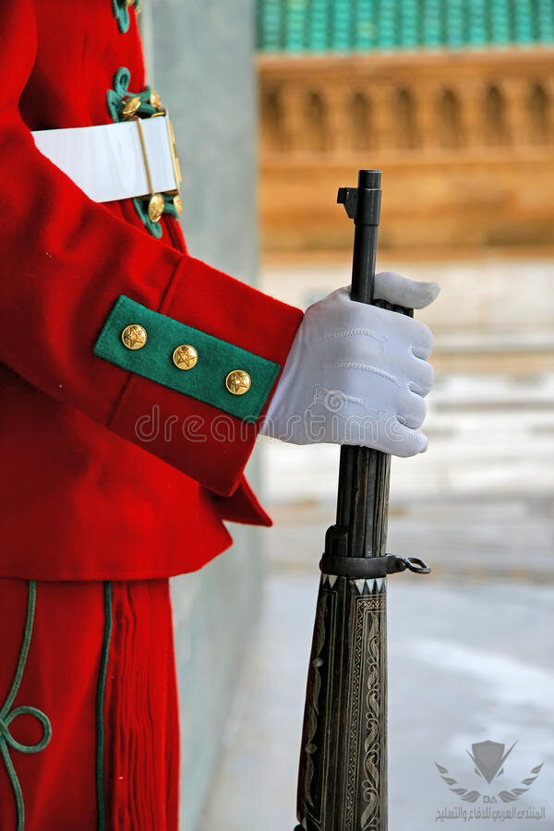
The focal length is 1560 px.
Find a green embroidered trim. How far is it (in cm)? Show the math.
Position in the image: (199, 374)
Edge pixels: (103, 326), (268, 394)
Apparent size = sqrt((268 - 103)^2 + (394 - 326)^2) = 178 px
Actual size ≈ 10.2 cm
Distance from the camera = focal length * actual size / apparent size = 1560 * 10.2 / 178 = 89.4 cm
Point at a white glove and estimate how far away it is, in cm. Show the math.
Position in the image: (358, 373)
Edge pixels: (305, 443), (425, 283)
Apparent size = sqrt((425 - 305)^2 + (443 - 283)^2) = 200 px
Actual size ≈ 11.6 cm
Distance from the camera = focal length * actual size / apparent size = 1560 * 11.6 / 200 = 90.5 cm
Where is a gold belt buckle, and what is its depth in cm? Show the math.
Position in the image: (174, 154)
Edge pixels: (168, 113), (178, 192)
Apparent size = sqrt((178 - 168)^2 + (192 - 113)^2) = 80 px
Actual size ≈ 5.4 cm
Distance from the camera = focal length * actual size / apparent size = 1560 * 5.4 / 80 = 105.3 cm
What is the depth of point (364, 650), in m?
0.956
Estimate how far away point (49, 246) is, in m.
0.877
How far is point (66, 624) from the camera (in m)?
0.958
